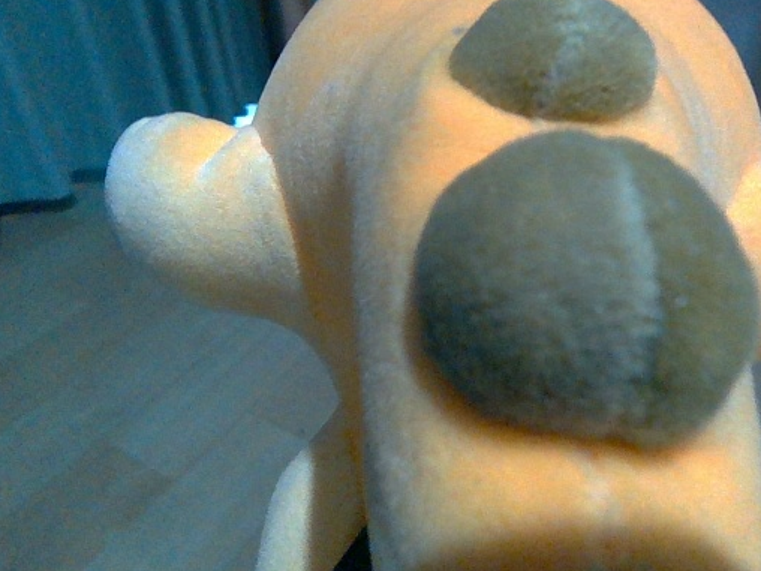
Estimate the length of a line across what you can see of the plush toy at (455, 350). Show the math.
Physical size ~ 11.9 cm
Edges: (275, 493), (757, 112)
Size in pixels = sqrt((757 - 275)**2 + (493 - 112)**2) = 614 px
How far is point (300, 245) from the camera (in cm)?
10.8
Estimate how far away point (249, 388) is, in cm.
80.5
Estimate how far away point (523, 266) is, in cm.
4.8
